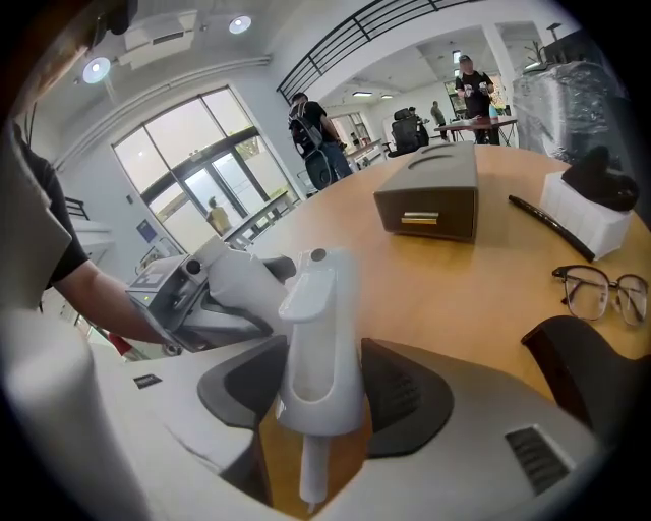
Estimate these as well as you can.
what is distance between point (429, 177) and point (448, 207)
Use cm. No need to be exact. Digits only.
6

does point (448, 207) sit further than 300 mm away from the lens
Nope

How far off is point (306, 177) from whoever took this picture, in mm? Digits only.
5868

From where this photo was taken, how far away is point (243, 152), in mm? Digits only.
4660

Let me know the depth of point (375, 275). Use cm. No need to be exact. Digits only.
22

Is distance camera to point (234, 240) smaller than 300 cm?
Yep

